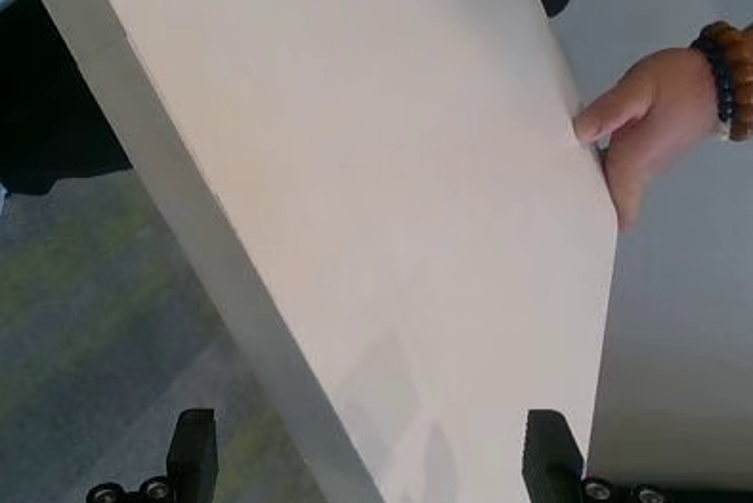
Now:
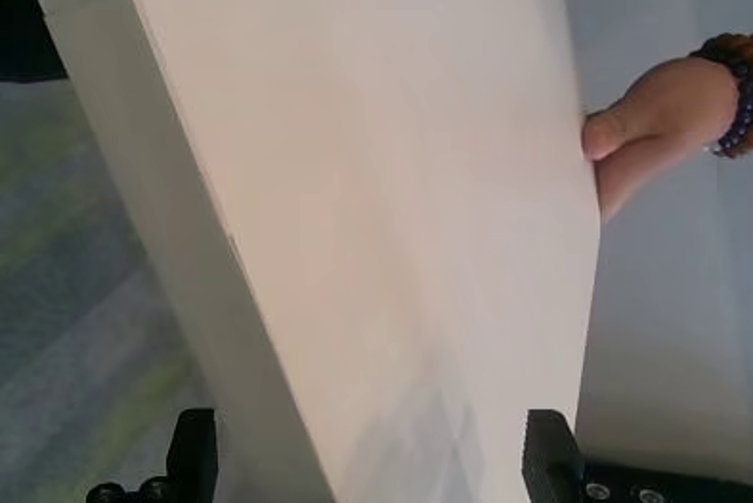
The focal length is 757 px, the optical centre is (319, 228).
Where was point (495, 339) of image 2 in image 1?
[482, 300]
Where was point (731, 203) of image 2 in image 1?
out of view
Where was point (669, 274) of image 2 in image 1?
[742, 284]
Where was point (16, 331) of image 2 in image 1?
[104, 409]
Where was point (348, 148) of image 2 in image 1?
[312, 139]
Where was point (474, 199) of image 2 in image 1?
[448, 185]
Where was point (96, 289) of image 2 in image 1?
[175, 363]
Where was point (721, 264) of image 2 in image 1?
out of view
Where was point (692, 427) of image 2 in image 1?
out of view
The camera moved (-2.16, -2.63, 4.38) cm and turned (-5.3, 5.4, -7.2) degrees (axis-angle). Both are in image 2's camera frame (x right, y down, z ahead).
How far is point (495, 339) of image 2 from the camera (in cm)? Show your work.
In image 1: (482, 300)
Lens distortion: small
Without the rotation = (482, 300) rotated by (5.3, -5.4, 7.2) degrees = (402, 244)
Shift in y = 244 − 339 = -95 px
Pixels from centre = 244 − 228 = 16 px
Depth = (focal length × move down − pixels from centre × move ahead) / shift = (757 × (-2.63) − 16 × 4.38) / (-95) = (-1990.91 − 70.08) / (-95) = -2060.99 / (-95) = 21.7 cm
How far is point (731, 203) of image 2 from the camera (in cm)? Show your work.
In image 1: out of view, so can't triangulate
Depth ≈ 126.8 cm
